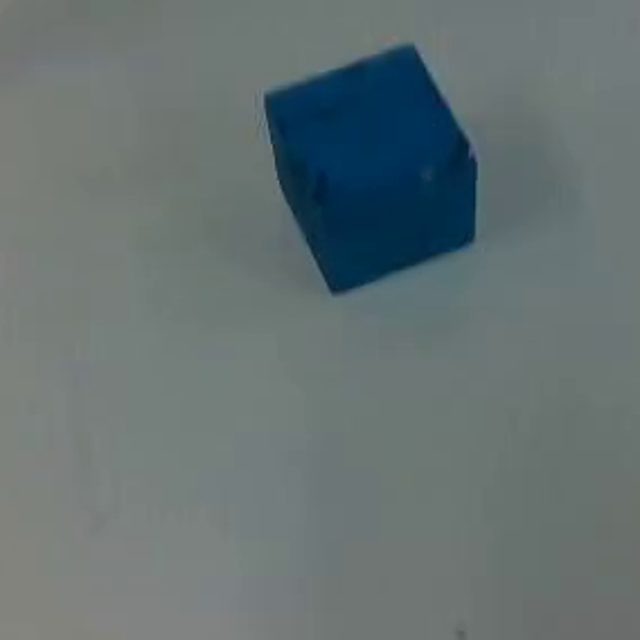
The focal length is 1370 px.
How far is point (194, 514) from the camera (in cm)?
40.3
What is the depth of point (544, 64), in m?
0.478
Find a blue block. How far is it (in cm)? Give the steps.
Pixel: (368, 165)
Edges: (338, 67), (413, 265)
Apparent size = √((413 − 338)² + (265 − 67)²) = 212 px
Actual size ≈ 6.5 cm
Distance from the camera = focal length × actual size / apparent size = 1370 × 6.5 / 212 = 42.0 cm
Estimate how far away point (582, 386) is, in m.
0.418
